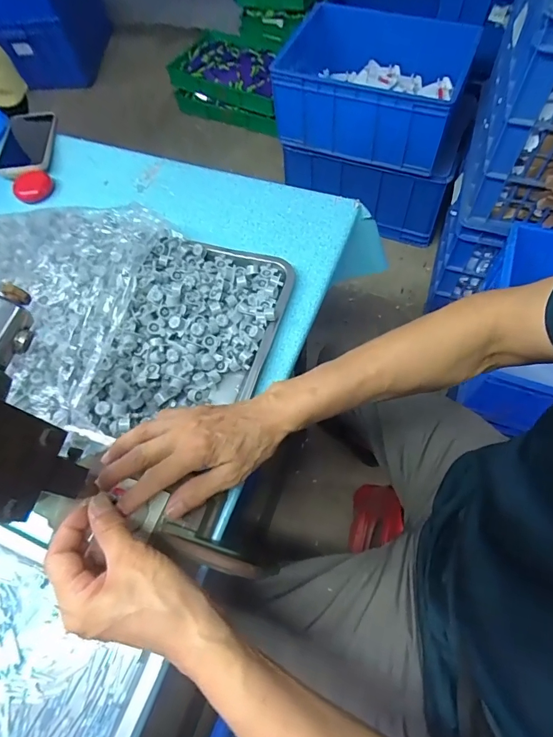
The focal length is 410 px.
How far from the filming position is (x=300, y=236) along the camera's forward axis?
0.559 metres

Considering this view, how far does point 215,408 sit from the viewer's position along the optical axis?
0.398 m

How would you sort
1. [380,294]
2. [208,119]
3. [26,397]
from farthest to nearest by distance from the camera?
[208,119] > [380,294] > [26,397]

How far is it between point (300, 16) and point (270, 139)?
430 mm

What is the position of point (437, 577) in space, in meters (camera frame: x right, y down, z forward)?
(0.166, 0.214, 0.413)

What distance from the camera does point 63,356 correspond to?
1.519 ft

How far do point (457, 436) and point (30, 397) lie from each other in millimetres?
540

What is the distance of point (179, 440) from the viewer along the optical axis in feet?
1.212

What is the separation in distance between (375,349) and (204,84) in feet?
5.557

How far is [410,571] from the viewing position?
48.1 cm

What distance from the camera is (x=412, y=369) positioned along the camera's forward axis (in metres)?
0.385

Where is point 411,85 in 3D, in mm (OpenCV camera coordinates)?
(443, -928, 1289)

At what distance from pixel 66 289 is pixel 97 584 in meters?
0.350

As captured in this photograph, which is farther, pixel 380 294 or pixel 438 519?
pixel 380 294

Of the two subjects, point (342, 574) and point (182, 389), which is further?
point (342, 574)

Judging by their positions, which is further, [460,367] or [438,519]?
[438,519]

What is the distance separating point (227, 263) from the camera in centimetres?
54.0

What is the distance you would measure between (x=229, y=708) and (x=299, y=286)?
41.8 cm

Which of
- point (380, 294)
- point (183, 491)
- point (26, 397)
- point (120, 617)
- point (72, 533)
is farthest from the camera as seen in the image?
point (380, 294)

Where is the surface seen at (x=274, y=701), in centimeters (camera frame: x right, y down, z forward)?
(-0.1, 22.3, 27.8)

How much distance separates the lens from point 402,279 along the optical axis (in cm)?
136.7

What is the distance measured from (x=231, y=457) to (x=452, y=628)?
0.873ft

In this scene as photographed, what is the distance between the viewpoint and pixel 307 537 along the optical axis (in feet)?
3.518
